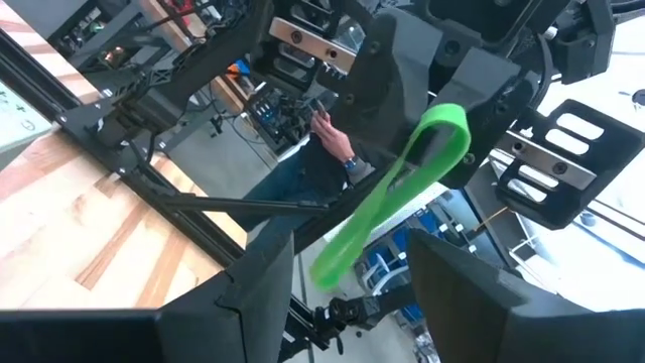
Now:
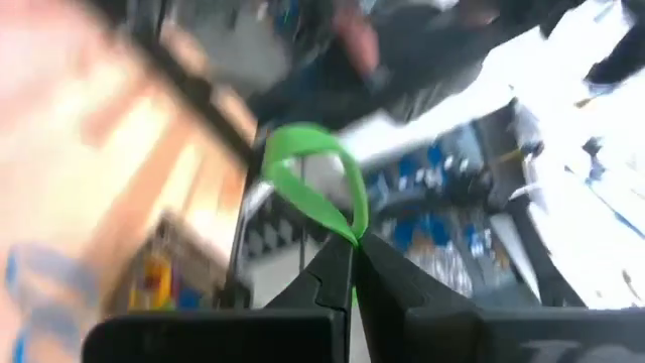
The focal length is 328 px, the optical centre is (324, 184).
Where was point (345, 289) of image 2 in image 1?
on the gripper
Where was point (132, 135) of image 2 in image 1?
[128, 267]
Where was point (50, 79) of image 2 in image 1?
[52, 229]
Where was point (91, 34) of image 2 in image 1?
[90, 178]
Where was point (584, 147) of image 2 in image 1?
hidden
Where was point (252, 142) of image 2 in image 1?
[245, 248]
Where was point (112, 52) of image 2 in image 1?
[109, 190]
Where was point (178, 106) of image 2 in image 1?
[173, 227]
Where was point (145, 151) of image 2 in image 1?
[140, 281]
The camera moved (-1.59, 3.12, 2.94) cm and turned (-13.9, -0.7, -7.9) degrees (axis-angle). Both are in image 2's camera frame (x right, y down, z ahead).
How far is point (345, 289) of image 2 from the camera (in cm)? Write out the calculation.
In image 1: it moves with the camera, so can't triangulate
Depth by eye: about 6.5 cm
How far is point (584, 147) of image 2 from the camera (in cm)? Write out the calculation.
In image 1: hidden, so can't triangulate
Depth by eye: about 265.0 cm
